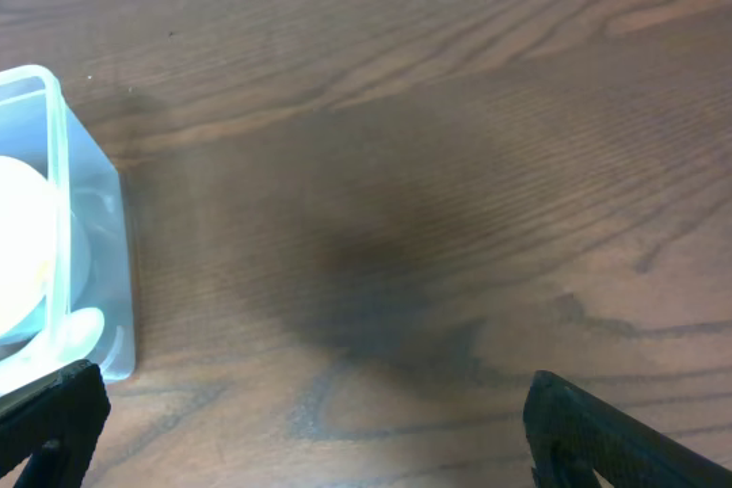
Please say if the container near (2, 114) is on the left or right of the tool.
left
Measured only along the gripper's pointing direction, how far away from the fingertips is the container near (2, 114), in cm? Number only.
19.9
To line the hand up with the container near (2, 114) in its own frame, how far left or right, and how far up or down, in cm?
left: 18.7; up: 3.2
